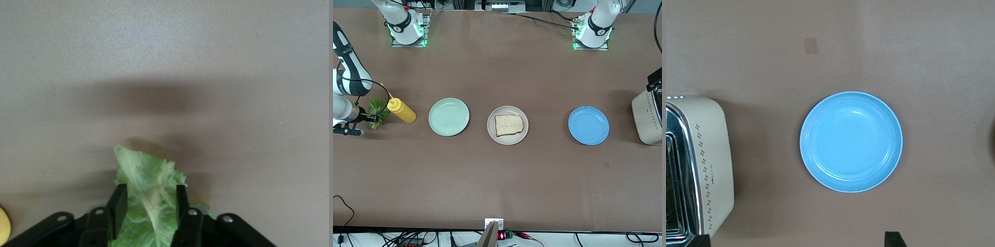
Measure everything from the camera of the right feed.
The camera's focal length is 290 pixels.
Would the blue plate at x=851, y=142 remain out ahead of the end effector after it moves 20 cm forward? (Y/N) Y
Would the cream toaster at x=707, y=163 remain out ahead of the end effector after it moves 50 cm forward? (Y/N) N
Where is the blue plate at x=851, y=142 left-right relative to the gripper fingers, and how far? Right: 7.6 cm
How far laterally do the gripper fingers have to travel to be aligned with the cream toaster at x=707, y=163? Left: 16.3 cm
